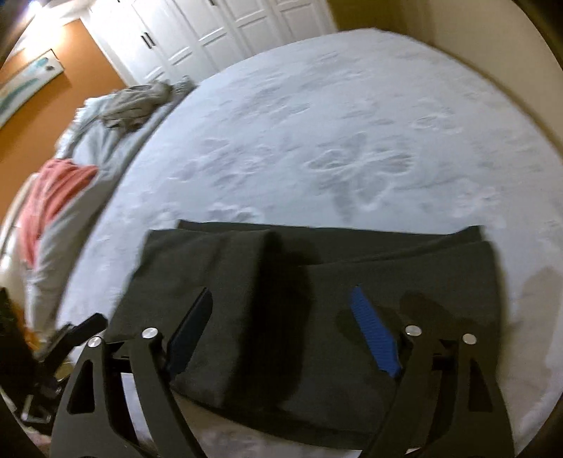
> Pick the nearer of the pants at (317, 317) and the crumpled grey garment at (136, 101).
pants
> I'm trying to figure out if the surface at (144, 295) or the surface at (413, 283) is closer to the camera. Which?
surface at (413, 283)
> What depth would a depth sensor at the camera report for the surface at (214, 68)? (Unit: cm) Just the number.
164.1
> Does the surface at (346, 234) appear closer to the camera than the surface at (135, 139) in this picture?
yes
